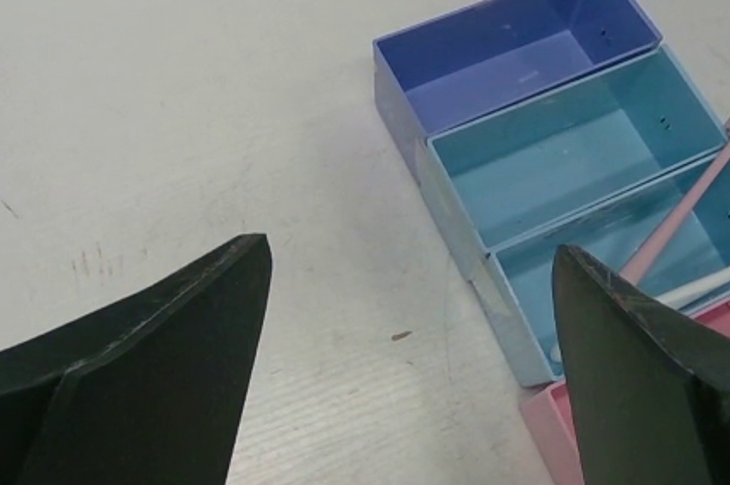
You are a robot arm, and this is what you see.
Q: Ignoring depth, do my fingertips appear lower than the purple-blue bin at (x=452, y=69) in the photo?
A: Yep.
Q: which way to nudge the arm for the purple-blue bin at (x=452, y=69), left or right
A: right
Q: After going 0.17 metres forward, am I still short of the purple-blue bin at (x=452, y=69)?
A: Yep.
